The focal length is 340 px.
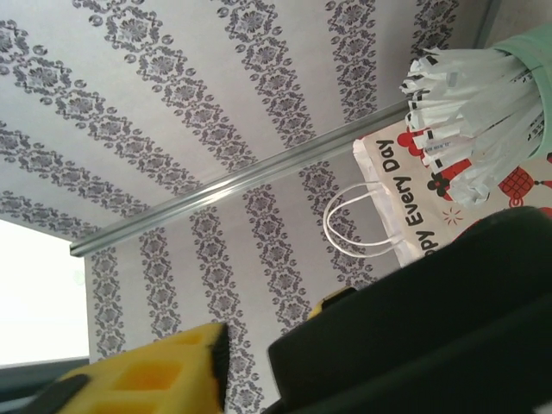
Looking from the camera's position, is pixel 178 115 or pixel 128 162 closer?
pixel 178 115

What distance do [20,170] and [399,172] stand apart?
592mm

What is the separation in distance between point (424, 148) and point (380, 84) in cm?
31.3

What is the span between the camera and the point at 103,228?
79.5 cm

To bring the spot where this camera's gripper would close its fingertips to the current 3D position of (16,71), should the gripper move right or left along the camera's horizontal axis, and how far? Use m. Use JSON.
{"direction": "left", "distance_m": 0.318}

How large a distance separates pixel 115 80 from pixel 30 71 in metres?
0.095

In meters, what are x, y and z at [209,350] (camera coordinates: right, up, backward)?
(-0.014, -0.030, -0.073)

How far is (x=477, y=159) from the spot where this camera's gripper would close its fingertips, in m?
0.252

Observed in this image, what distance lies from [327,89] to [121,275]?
23.98 inches

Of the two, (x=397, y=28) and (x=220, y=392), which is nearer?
(x=220, y=392)

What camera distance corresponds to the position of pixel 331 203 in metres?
0.702

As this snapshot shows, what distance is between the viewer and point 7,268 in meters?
0.803

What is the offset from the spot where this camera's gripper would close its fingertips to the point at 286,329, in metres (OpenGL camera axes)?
(0.020, -0.190, -0.552)

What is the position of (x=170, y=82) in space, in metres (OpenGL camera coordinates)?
(-0.155, 0.188, -0.493)

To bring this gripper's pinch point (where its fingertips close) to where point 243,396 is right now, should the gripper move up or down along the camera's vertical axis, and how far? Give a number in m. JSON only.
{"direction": "down", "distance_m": 0.311}

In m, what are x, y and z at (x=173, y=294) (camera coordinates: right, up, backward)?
(-0.222, -0.182, -0.733)

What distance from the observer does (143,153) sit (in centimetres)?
61.0

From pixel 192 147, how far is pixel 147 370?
0.601 m

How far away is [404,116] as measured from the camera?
701 mm

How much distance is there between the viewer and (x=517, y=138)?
264 mm

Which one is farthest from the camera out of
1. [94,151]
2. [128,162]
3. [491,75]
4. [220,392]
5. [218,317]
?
[218,317]

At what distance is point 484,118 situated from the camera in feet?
0.840

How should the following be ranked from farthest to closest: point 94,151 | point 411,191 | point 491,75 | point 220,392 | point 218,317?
point 218,317, point 94,151, point 411,191, point 491,75, point 220,392

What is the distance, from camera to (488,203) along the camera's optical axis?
39.7cm

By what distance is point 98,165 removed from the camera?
1.974ft

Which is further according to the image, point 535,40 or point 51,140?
point 51,140

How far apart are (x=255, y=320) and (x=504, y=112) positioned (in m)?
0.548
